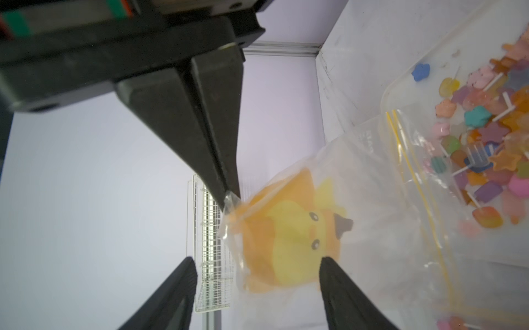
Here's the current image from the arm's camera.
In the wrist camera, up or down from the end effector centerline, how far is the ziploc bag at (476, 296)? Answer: 6 inches down
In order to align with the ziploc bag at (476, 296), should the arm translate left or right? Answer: right
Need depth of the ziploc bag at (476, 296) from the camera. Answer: roughly 9 inches
